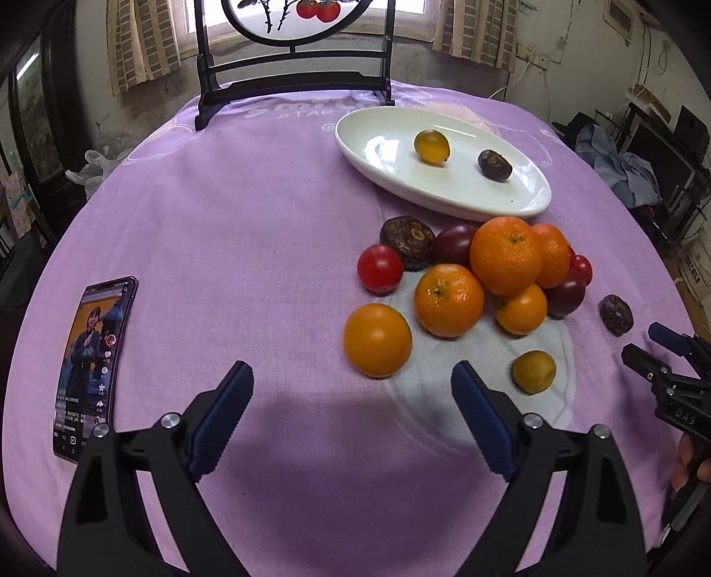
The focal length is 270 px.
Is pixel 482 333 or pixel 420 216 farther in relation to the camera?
pixel 420 216

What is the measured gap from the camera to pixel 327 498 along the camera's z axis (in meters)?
0.109

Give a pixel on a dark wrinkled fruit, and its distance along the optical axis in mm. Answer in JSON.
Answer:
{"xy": [494, 164], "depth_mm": 257}

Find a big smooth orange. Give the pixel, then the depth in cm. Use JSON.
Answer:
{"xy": [377, 340], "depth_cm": 12.8}

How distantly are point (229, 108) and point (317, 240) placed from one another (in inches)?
17.74

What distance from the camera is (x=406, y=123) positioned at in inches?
12.75

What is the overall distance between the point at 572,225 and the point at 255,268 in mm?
347

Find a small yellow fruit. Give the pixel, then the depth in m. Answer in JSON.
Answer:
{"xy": [533, 372], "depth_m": 0.129}

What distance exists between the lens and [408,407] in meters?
0.138

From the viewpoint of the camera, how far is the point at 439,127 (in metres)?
0.330

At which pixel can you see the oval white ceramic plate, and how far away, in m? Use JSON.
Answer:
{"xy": [378, 133], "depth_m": 0.304}

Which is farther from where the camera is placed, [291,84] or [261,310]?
[291,84]

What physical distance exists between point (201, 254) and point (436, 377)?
0.635 ft

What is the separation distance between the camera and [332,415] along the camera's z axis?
0.135 m

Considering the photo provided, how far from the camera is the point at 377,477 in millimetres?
116

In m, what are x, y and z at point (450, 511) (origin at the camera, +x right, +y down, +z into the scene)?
(0.052, 0.116, 0.102)

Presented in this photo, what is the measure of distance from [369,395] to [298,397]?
0.128 ft

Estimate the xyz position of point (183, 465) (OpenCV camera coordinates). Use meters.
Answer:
(-0.045, 0.046, 0.052)

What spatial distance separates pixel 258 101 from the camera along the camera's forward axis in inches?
16.38

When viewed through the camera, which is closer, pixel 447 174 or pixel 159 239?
pixel 159 239

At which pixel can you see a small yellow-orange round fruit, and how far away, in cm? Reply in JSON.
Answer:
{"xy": [431, 145], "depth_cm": 26.6}

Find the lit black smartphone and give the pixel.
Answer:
[91,369]

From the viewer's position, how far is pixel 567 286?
6.03 inches
